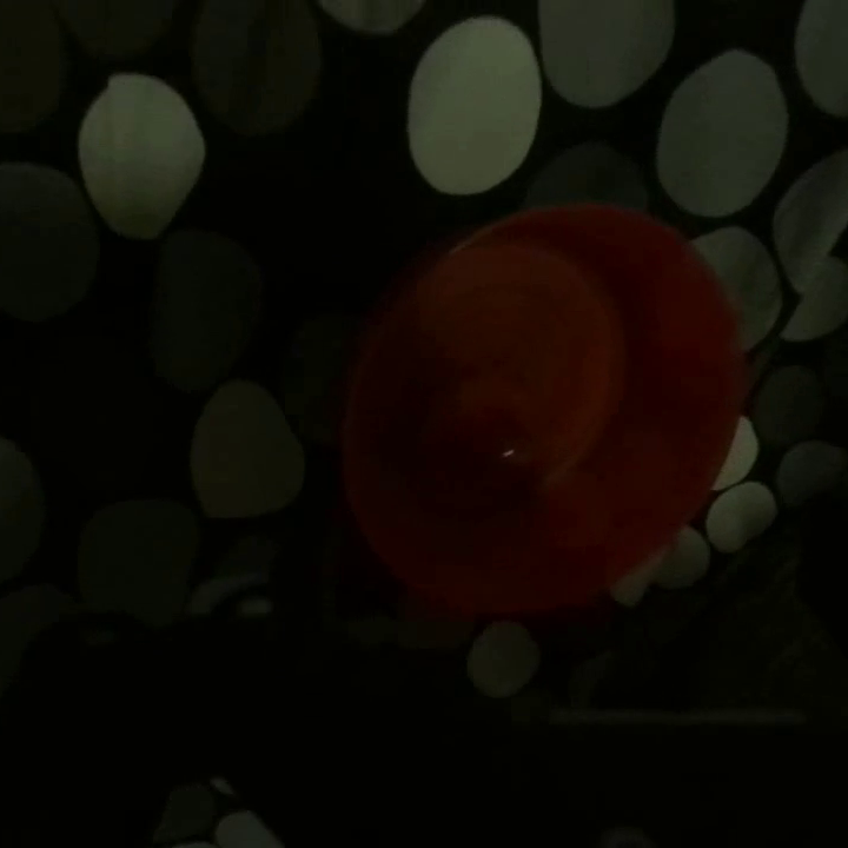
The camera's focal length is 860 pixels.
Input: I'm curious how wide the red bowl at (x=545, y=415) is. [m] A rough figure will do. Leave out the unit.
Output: 0.12
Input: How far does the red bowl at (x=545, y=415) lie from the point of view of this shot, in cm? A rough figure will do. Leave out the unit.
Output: 28
